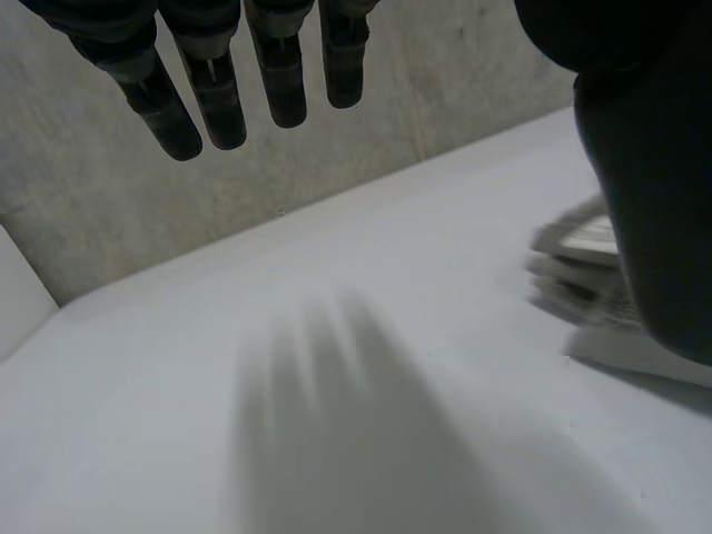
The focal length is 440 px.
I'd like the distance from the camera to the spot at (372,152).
636 mm.

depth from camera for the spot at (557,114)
647 mm.

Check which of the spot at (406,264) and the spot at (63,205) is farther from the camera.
The spot at (63,205).

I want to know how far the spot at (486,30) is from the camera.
612 mm.

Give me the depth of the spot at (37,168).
556 mm.

